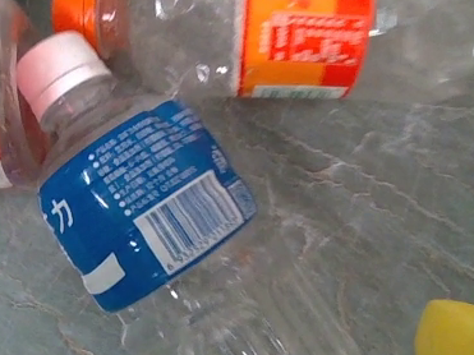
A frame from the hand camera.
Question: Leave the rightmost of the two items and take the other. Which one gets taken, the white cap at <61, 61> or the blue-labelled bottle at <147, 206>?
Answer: the white cap

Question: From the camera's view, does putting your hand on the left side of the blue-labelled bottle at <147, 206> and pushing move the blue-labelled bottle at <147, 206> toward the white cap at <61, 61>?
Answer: no

